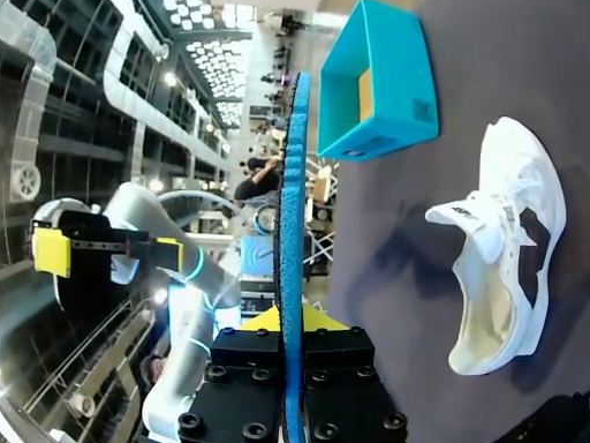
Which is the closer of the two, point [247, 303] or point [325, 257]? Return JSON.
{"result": "point [325, 257]"}
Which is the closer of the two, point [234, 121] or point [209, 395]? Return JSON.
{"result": "point [209, 395]"}
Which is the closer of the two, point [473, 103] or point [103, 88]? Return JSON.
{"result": "point [473, 103]"}
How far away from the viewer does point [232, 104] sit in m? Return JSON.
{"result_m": 6.85}
